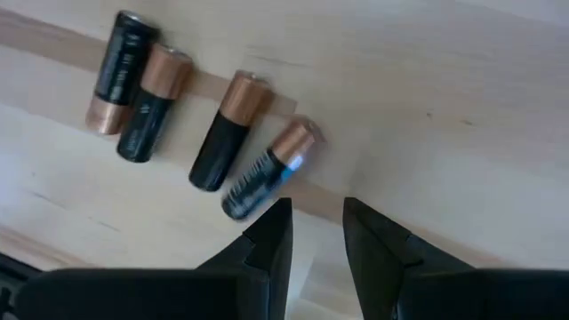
The gap from the gripper tips to the copper-tipped battery at (247,93) is around 2 inches.
